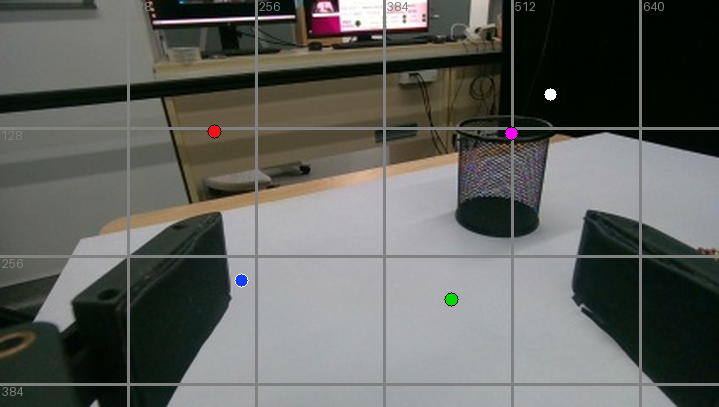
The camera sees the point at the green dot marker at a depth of 0.28 metres.
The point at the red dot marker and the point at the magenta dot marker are 1.23 metres apart.
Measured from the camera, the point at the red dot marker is 1.37 metres away.
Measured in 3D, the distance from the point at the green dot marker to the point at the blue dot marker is 0.17 metres.
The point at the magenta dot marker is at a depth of 0.37 metres.
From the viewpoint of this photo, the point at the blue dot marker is 0.31 metres away.
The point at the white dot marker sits 1.43 metres from the camera.
